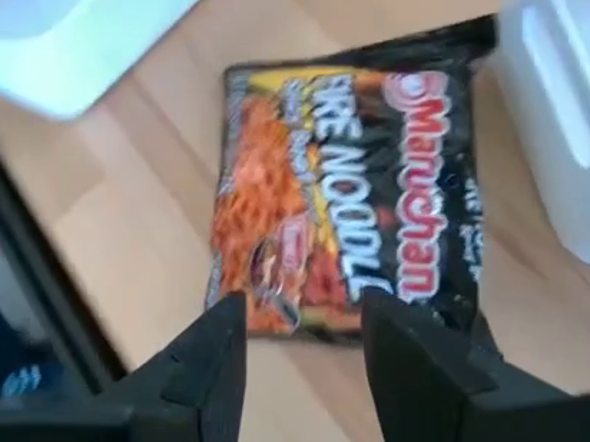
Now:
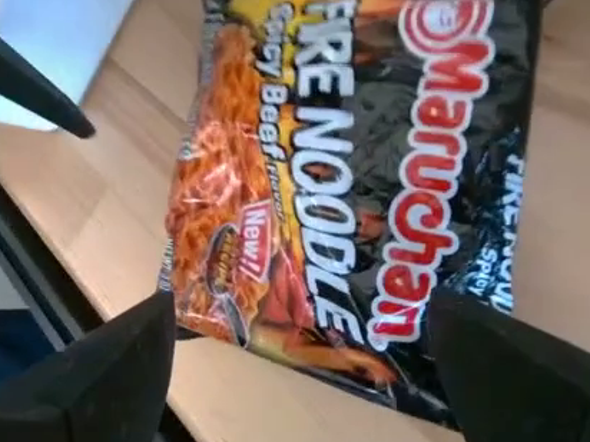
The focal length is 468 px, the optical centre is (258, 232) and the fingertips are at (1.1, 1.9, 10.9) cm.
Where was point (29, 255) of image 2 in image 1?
[20, 222]
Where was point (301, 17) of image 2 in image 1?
[310, 87]
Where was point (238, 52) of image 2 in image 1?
[263, 112]
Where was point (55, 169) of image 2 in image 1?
[55, 148]
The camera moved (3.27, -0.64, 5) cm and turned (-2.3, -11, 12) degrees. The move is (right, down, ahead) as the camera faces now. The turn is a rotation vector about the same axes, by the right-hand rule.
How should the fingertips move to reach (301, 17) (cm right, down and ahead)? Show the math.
Same point in image 1: (310, 87)
Lens distortion: small
With the camera's turn undone = (310, 87) rotated by (2.3, 11, -12) degrees = (369, 43)
Disparity in x = 369 - 301 = 68 px
Pixels from centre = 369 - 258 = 111 px
Depth = (focal length * move right - pixels from centre * move ahead) / disparity = (468 * 3.27 - 111 * 5) / 68 = (1530.36 - 555) / 68 = 975.36 / 68 = 14.3 cm
Right of the camera = (x - centre x) * depth / focal length = (301 - 258) * 14.3 / 468 = 1.3 cm
Down from the camera = (y - centre y) * depth / focal length = (17 - 232) * 14.3 / 468 = -6.6 cm
Offset = (right, down, depth) - fingertips = (1.3, -6.6, 14.3) - (1.1, 1.9, 10.9) = (0.2, -8.5, 3.4) cm
Is that point where the fingertips would close? no
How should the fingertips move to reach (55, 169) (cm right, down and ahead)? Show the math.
Same point in image 1: (55, 148)
Lens distortion: small
With the camera's turn undone = (55, 148) rotated by (2.3, 11, -12) degrees = (139, 167)
Disparity in x = 139 - 55 = 84 px
Pixels from centre = 139 - 258 = -119 px
Depth = (focal length * move right - pixels from centre * move ahead) / disparity = (468 * 3.27 - (-119) * 5) / 84 = (1530.36 - (-595)) / 84 = 2125.36 / 84 = 25.3 cm
Right of the camera = (x - centre x) * depth / focal length = (55 - 258) * 25.3 / 468 = -11.0 cm
Down from the camera = (y - centre y) * depth / focal length = (169 - 232) * 25.3 / 468 = -3.4 cm
Offset = (right, down, depth) - fingertips = (-11.0, -3.4, 25.3) - (1.1, 1.9, 10.9) = (-12.1, -5.3, 14.4) cm
Is that point where the fingertips would close? no
